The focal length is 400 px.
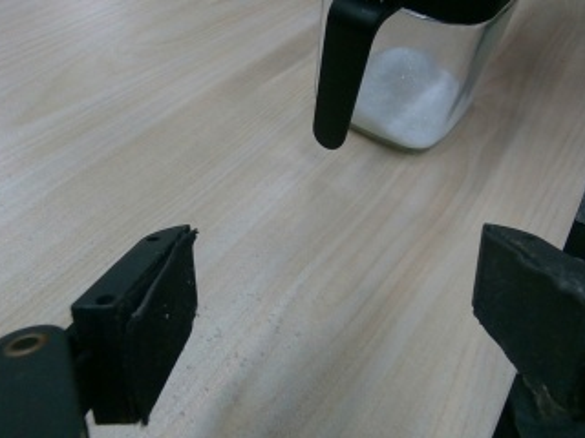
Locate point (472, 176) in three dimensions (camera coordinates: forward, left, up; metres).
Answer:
(0.188, -0.087, 0.021)

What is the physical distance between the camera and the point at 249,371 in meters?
0.130

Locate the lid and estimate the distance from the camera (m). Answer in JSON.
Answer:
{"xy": [339, 73], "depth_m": 0.145}

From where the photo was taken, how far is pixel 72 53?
23.8 cm

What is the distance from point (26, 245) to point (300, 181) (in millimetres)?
114

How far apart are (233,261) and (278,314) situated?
0.093ft

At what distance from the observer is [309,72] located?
0.237 metres

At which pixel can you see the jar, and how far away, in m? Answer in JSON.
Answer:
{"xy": [415, 90], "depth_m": 0.168}

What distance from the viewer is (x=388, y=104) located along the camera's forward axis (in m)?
0.178

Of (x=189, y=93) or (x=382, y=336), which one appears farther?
(x=189, y=93)

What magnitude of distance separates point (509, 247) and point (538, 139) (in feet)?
0.520

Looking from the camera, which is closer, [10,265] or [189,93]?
[10,265]

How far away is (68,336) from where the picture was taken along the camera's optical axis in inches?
2.58

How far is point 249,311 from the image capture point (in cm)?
14.3

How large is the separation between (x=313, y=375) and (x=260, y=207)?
73 millimetres

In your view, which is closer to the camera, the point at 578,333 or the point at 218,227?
the point at 578,333

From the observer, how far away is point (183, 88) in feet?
0.727

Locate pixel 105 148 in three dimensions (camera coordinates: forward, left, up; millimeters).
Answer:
(191, 89, 33)

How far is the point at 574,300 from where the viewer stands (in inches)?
2.55
